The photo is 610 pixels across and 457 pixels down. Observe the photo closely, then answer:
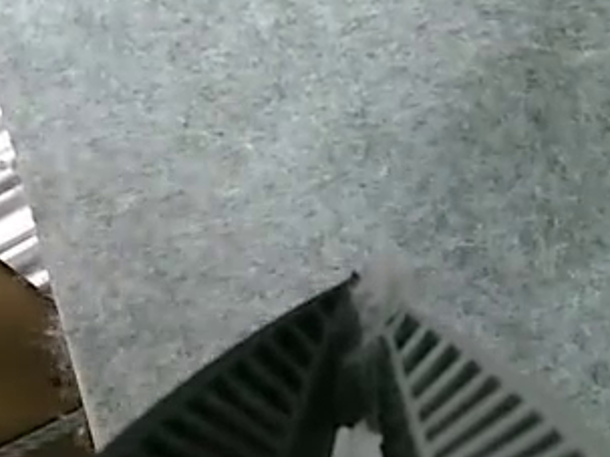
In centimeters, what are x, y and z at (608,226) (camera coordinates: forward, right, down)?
(22.7, 7.8, 0.0)

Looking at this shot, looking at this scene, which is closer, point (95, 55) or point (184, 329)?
point (184, 329)

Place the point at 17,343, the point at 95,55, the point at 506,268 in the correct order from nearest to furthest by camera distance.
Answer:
the point at 506,268
the point at 95,55
the point at 17,343

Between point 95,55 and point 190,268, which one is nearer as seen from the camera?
point 190,268

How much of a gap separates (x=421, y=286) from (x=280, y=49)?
0.09 m

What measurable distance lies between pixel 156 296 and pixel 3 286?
15.02 inches

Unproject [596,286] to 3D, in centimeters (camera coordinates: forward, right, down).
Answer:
(22.2, 7.3, 1.5)

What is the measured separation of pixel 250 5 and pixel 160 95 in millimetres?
41

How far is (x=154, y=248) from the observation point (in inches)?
10.47

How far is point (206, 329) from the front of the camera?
252 mm

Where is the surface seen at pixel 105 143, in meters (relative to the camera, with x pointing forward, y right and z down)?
(0.284, -0.060, -0.026)

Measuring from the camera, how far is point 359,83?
0.871 feet

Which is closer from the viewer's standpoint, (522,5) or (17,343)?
(522,5)

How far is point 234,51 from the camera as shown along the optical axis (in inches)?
11.16

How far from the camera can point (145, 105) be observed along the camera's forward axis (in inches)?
11.25

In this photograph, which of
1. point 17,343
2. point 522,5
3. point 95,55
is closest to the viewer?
point 522,5

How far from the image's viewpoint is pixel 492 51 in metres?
0.26

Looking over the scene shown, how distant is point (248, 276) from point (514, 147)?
0.266 feet

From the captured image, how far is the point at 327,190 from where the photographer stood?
0.841 ft

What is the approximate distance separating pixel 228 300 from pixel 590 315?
0.316 ft

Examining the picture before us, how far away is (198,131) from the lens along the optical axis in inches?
10.90

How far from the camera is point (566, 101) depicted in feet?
0.80

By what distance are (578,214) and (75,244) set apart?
0.14m
